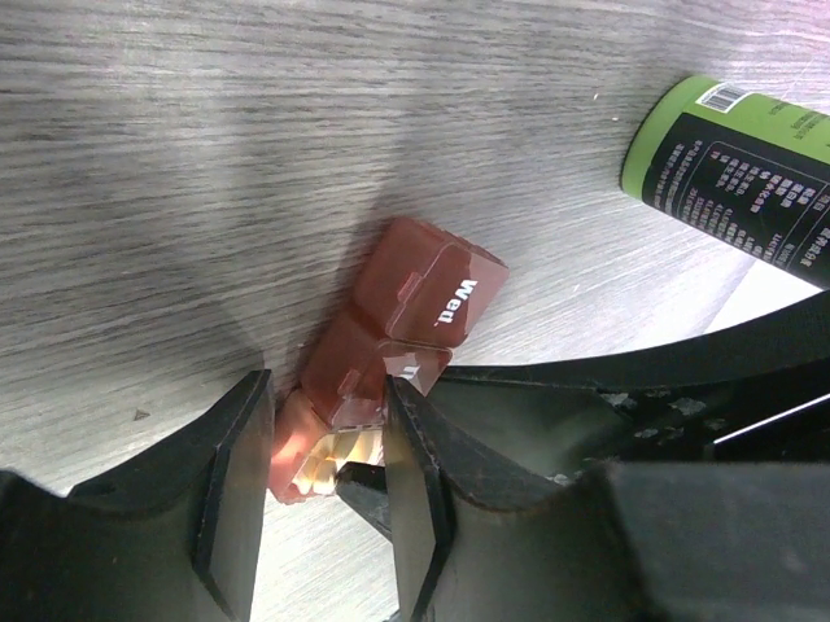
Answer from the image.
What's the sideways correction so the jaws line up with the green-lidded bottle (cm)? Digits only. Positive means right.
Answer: 14.4
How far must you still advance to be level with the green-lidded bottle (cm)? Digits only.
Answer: 7.1
